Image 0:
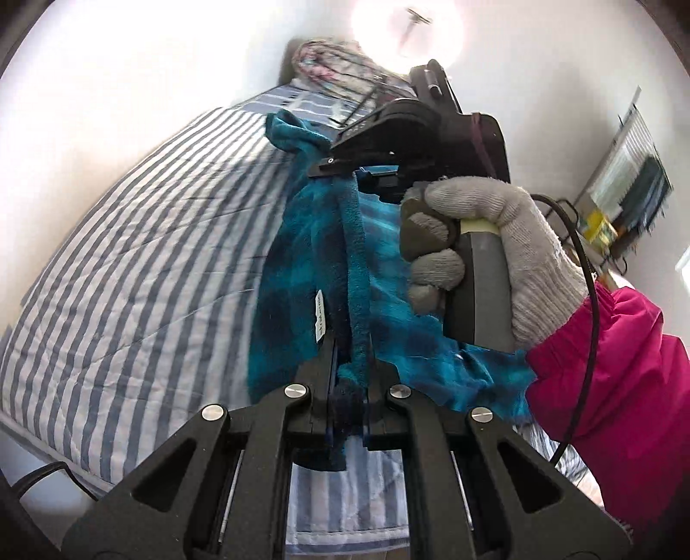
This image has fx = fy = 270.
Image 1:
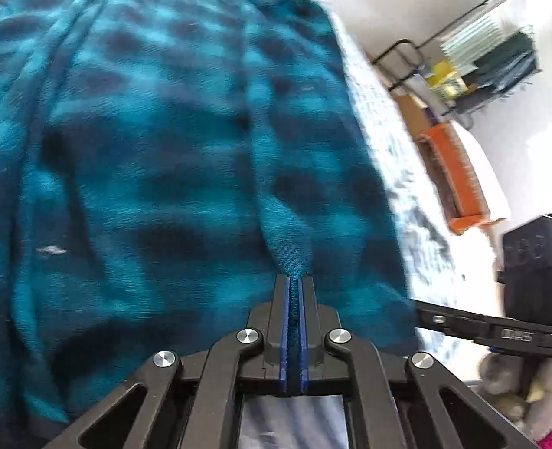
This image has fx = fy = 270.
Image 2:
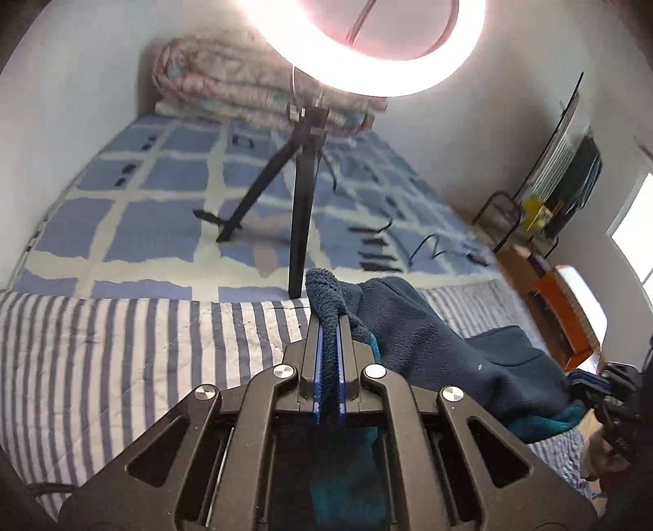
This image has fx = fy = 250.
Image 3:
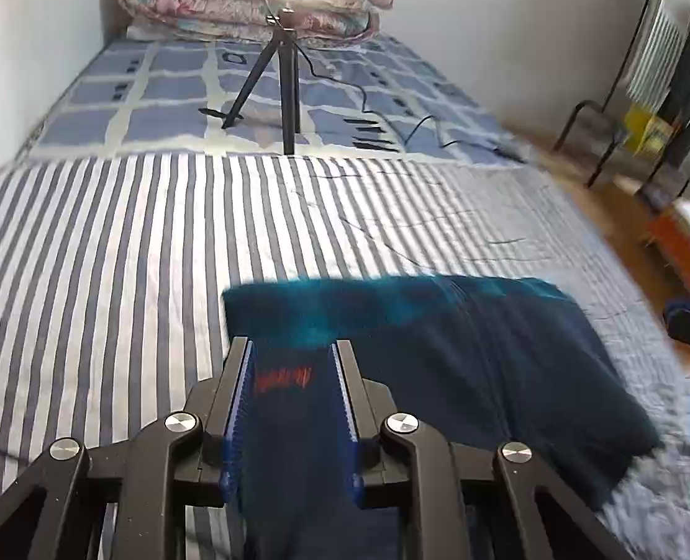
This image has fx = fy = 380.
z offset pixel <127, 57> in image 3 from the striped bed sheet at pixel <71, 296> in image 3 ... 37.0 cm
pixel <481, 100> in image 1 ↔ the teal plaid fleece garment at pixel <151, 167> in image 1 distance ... 275.8 cm
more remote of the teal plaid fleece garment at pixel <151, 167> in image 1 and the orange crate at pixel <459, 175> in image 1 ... the orange crate
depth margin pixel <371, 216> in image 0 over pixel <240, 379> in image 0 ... 17.2 cm
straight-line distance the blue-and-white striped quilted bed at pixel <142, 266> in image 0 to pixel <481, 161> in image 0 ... 30.0 cm
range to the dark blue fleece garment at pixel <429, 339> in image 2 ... 13.4 cm
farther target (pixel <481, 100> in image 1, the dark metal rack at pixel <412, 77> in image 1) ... pixel <481, 100> in image 1
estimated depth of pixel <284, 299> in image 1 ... 10.6 cm
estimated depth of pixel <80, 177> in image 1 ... 10.0 cm
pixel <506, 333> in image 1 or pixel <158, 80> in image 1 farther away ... pixel <158, 80> in image 1
